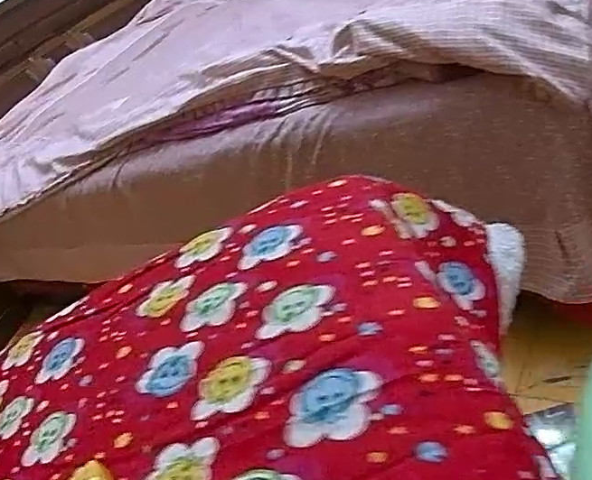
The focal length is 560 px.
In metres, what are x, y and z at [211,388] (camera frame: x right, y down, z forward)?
(-0.041, 0.070, 0.257)

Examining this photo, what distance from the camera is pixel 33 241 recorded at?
1.47 m

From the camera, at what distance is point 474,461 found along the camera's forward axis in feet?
0.55

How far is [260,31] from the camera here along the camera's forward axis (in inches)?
53.50

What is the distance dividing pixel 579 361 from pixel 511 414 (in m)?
0.72

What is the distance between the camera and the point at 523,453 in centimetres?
17.0

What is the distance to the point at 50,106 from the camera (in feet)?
6.25

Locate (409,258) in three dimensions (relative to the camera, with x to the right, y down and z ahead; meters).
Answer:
(0.059, 0.009, 0.286)

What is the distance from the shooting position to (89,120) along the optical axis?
1384mm

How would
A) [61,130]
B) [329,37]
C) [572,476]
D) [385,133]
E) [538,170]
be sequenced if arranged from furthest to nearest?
[61,130], [329,37], [385,133], [538,170], [572,476]

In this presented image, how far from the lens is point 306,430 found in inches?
8.20

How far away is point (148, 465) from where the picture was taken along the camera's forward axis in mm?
233

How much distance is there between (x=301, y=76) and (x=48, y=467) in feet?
2.42

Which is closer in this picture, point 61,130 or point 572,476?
point 572,476

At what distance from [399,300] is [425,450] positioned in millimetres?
86

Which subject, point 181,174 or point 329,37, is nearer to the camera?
point 329,37

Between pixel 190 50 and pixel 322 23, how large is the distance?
790 millimetres

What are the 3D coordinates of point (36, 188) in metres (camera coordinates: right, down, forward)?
(-0.675, -0.175, 1.360)

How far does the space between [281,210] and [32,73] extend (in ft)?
7.61

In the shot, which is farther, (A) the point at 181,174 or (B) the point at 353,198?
(A) the point at 181,174

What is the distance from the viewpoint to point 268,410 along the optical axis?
0.743 ft

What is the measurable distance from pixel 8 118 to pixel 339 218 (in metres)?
2.10

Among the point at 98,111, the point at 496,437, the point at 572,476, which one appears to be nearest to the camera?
the point at 572,476
